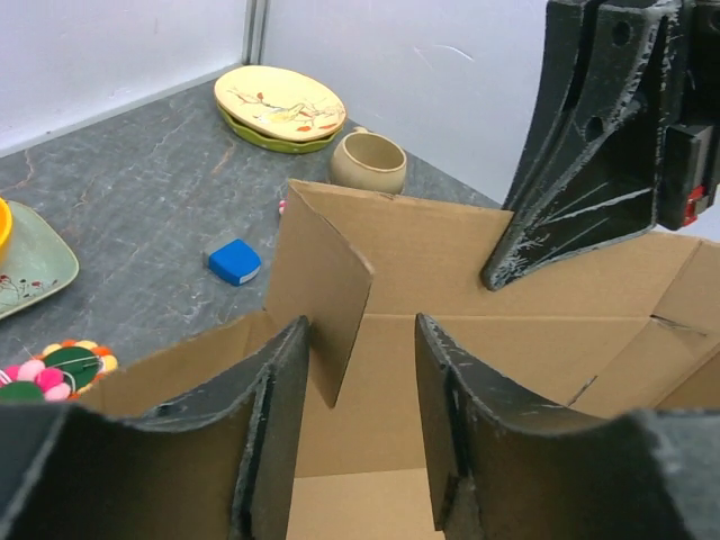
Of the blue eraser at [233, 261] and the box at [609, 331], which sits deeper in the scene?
blue eraser

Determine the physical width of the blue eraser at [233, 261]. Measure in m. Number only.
0.057

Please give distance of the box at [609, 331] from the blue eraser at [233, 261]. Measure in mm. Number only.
352

